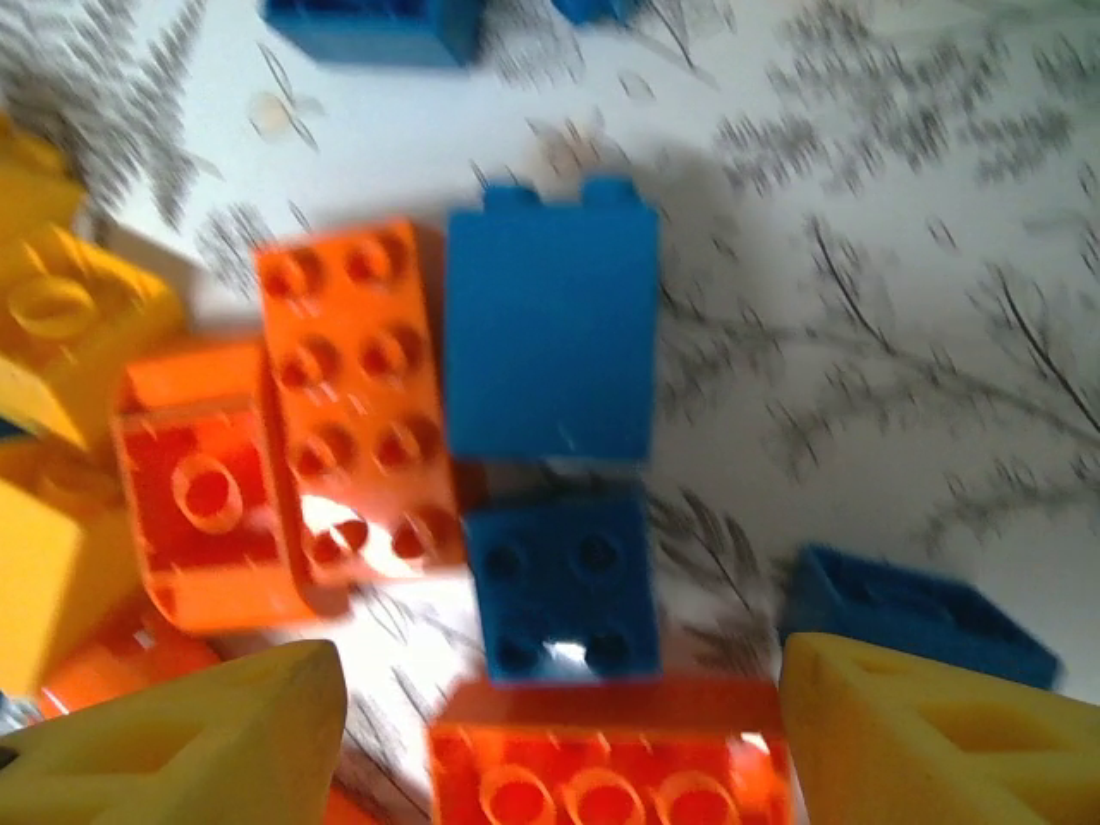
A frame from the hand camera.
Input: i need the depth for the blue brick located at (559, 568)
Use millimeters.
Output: about 114 millimeters
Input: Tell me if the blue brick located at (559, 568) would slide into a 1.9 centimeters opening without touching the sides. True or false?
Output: false
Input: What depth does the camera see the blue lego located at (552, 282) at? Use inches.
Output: about 3.9 inches
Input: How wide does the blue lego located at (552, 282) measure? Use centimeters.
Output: about 3.2 centimeters
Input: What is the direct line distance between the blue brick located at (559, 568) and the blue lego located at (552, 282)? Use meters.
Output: about 0.048 meters
